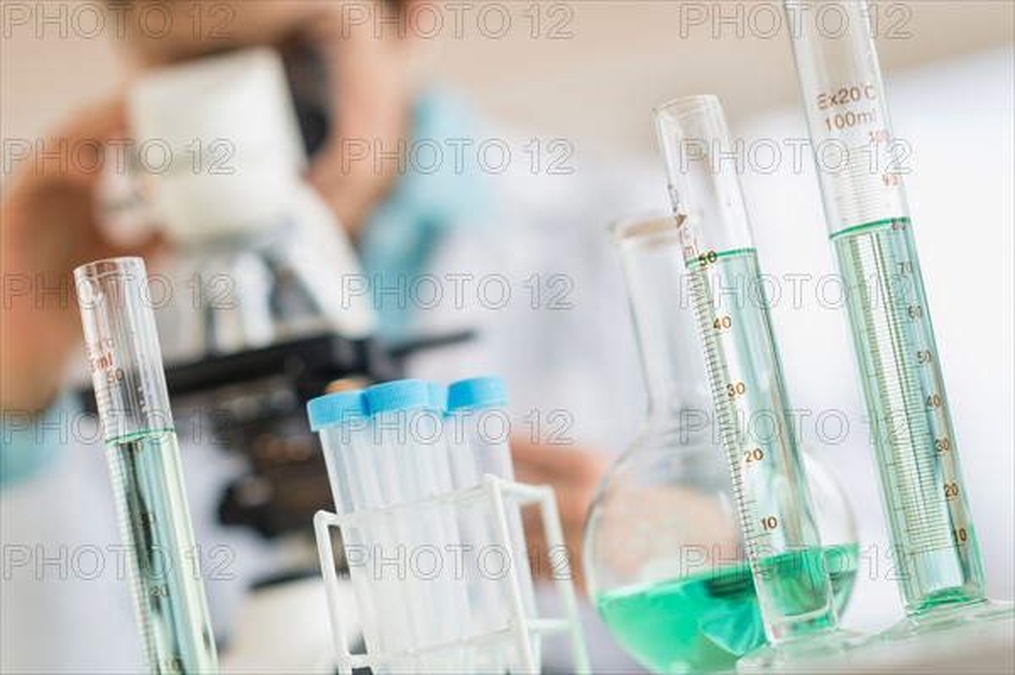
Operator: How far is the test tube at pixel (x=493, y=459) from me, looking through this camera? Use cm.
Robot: approximately 79.7 centimeters
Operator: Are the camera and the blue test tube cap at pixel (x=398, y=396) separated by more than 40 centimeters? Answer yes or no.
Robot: yes
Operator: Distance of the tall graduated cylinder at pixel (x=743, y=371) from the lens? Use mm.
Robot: approximately 731 millimeters
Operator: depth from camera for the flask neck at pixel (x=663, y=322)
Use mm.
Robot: approximately 842 millimeters
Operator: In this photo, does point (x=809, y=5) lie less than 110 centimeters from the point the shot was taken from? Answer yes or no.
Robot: yes
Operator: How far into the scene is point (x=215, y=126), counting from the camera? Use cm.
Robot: approximately 101.7 centimeters
